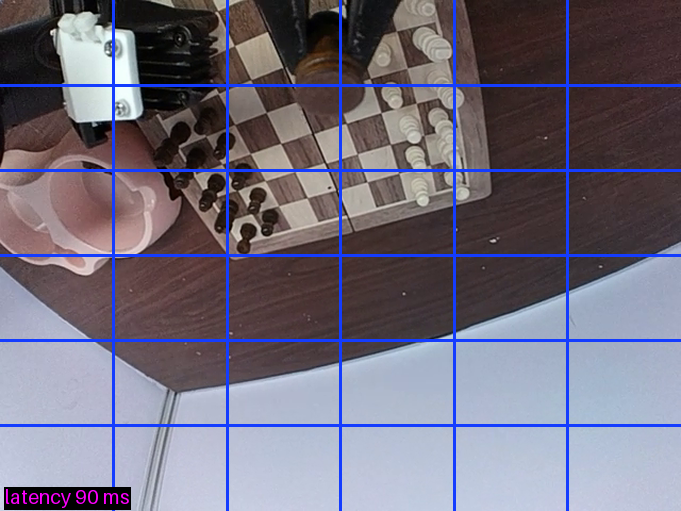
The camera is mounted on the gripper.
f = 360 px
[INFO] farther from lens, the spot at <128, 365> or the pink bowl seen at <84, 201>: The spot at <128, 365>
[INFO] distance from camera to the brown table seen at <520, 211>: 37 centimetres
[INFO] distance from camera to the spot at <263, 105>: 27 centimetres
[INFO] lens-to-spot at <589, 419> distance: 37 centimetres
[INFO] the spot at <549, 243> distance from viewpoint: 40 centimetres
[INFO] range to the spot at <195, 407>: 74 centimetres
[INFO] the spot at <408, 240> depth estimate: 40 centimetres
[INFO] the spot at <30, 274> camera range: 47 centimetres
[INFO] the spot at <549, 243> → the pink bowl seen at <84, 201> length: 57 centimetres
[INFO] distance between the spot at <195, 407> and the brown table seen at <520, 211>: 78 centimetres
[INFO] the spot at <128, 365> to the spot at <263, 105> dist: 68 centimetres
